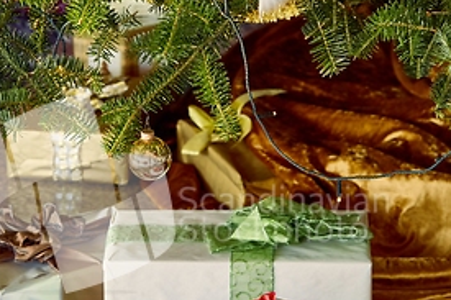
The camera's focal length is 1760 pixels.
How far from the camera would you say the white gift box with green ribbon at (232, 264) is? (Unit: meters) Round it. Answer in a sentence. Along the camera's viewing axis, the white gift box with green ribbon at (232, 264) is 1.8 m out.
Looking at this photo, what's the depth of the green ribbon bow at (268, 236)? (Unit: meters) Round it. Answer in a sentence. From the lens, the green ribbon bow at (268, 236) is about 1.8 m away.
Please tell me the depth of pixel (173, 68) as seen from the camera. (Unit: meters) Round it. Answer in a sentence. Judging by eye, pixel (173, 68) is 1.7 m from the camera.
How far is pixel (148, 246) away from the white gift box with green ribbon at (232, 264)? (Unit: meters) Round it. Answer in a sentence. A straight line from pixel (148, 246) to the white gift box with green ribbon at (232, 264) would be 0.1 m long.
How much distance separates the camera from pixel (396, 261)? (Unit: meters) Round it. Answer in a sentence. The estimated depth of pixel (396, 261) from the camera is 2.2 m.
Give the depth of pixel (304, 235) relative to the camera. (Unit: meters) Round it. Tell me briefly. Measured from the camera, pixel (304, 235) is 1.9 m away.
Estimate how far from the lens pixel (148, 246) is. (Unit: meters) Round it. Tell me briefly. The camera is separated from pixel (148, 246) by 1.9 m.
